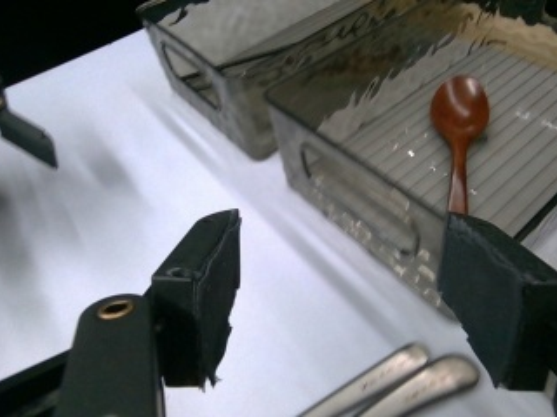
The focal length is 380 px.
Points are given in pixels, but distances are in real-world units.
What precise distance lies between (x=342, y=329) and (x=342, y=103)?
6.14 inches

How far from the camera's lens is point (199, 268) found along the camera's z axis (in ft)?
0.230

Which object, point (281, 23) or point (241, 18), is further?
point (281, 23)

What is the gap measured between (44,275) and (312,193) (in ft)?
0.629

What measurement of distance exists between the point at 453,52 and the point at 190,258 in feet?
1.113

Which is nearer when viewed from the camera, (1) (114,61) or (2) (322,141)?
(2) (322,141)

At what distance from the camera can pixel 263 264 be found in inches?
9.40

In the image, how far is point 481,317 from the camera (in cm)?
7.8

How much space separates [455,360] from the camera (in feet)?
0.585

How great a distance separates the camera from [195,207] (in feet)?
0.919

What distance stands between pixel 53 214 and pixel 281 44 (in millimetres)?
268

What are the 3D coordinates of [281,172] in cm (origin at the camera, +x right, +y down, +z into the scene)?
(0.2, -2.7, 28.5)

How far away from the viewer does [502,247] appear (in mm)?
75

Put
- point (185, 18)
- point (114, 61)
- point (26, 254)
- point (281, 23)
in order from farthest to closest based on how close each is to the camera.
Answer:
point (114, 61) > point (281, 23) > point (185, 18) > point (26, 254)

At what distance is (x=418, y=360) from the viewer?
0.184m

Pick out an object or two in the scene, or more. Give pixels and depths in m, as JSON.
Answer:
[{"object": "brown spoon", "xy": [458, 131], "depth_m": 0.260}]

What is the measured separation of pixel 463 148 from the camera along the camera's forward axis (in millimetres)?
252

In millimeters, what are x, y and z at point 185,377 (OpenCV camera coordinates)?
(-17, 32, 71)
